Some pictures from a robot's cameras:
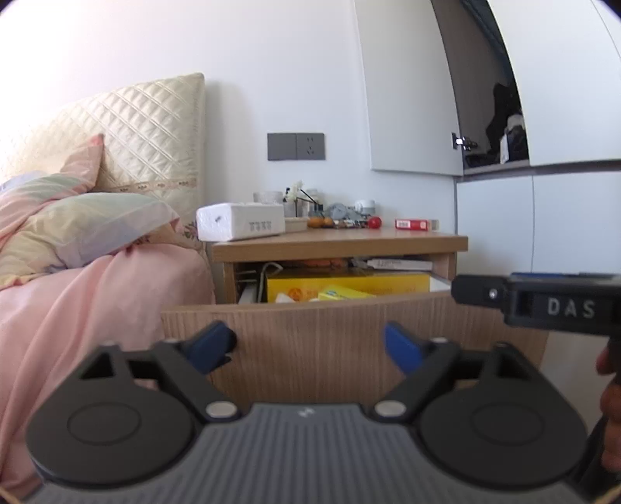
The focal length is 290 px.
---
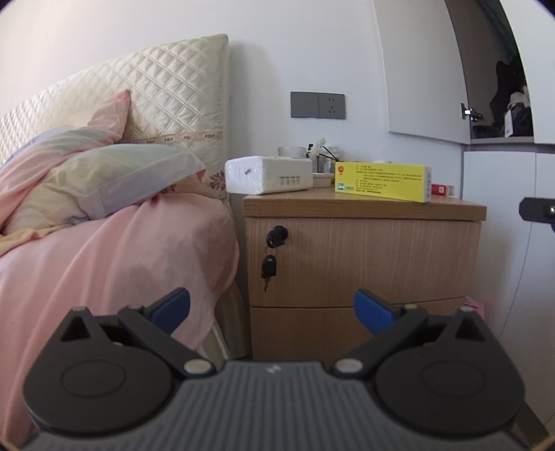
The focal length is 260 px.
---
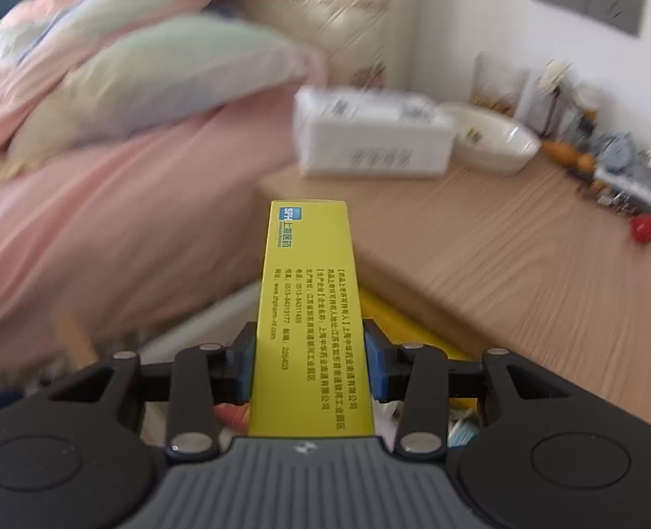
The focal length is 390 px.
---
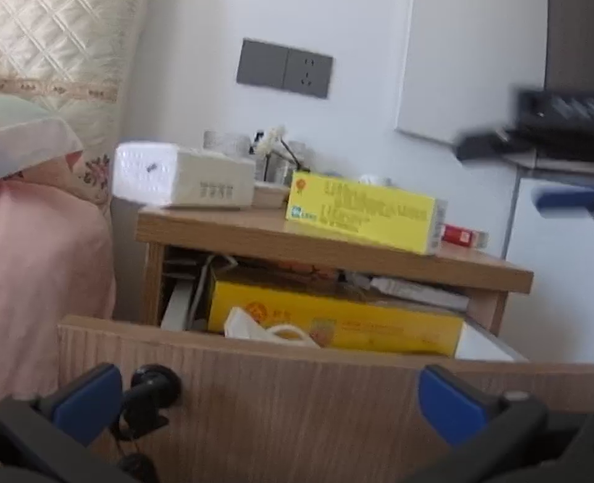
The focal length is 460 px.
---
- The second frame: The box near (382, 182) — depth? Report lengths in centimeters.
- Relative to the camera, the box near (382, 182) sits at a depth of 35.9 cm.
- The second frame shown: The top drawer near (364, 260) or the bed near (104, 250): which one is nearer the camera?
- Of the top drawer near (364, 260) and the bed near (104, 250), nearest the camera position is the bed.
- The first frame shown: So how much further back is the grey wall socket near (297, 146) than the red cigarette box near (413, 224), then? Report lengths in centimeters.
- The distance from the camera to the grey wall socket near (297, 146) minus the distance to the red cigarette box near (413, 224) comes out to 23.9 cm.
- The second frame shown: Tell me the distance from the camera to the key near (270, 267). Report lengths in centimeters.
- The image puts the key near (270, 267) at a depth of 33.8 cm.
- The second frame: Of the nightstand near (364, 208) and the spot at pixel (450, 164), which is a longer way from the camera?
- Of the nightstand near (364, 208) and the spot at pixel (450, 164), the camera is farther from the spot at pixel (450, 164).
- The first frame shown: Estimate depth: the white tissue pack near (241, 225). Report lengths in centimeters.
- Looking through the camera, the white tissue pack near (241, 225) is about 43.1 cm away.
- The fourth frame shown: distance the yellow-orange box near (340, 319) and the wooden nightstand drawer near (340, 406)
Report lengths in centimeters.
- A string stretched from the yellow-orange box near (340, 319) to the wooden nightstand drawer near (340, 406) would measure 22.5 cm.
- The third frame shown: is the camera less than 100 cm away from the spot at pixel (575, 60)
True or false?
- true
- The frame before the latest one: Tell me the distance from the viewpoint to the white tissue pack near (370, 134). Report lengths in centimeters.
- The white tissue pack near (370, 134) has a depth from the camera of 31.3 cm.
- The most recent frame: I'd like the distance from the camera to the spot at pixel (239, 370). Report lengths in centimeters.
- The depth at the spot at pixel (239, 370) is 19.7 cm.
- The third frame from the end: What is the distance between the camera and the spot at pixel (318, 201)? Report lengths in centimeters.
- The spot at pixel (318, 201) has a depth from the camera of 33.4 cm.
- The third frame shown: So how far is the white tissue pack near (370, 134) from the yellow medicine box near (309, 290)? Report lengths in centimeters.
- distance from the white tissue pack near (370, 134) to the yellow medicine box near (309, 290) is roughly 21.7 cm
